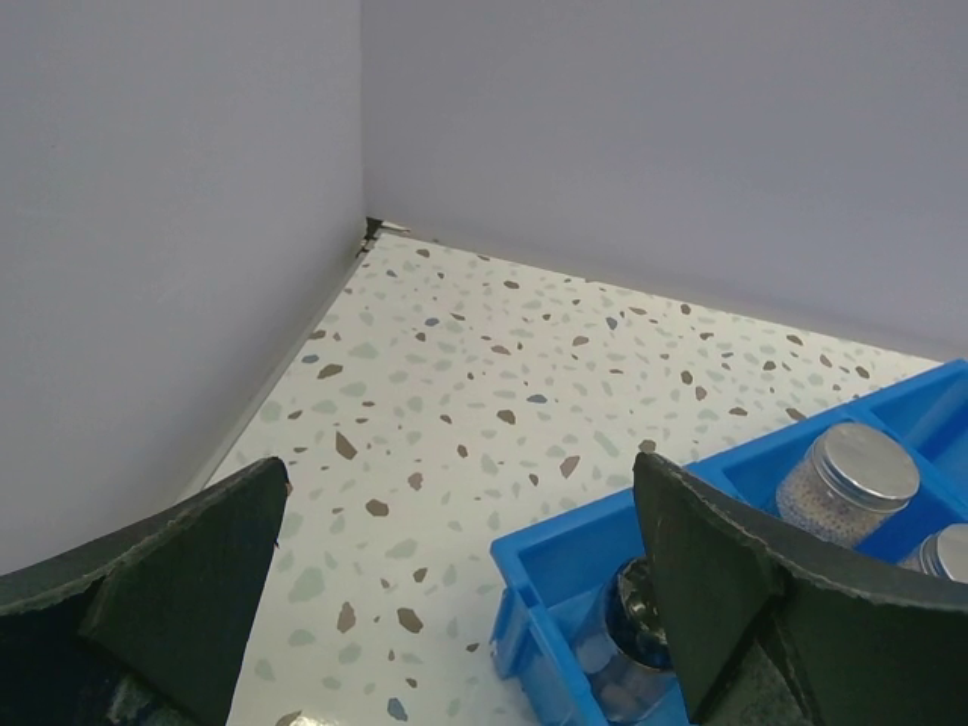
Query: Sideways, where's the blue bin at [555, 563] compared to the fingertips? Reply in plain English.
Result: The left/right displacement of the blue bin at [555, 563] relative to the tool tip is 5 cm right.
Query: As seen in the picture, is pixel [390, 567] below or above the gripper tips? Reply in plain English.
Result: Pixel [390, 567] appears below the gripper tips in the picture.
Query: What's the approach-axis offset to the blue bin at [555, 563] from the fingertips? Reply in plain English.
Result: Ignoring sideways offset, the blue bin at [555, 563] is ahead of the fingertips along the gripper's pointing direction by 7 cm.
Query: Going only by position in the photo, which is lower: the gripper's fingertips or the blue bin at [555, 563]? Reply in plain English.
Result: In the photo, the blue bin at [555, 563] appears lower than the gripper's fingertips.
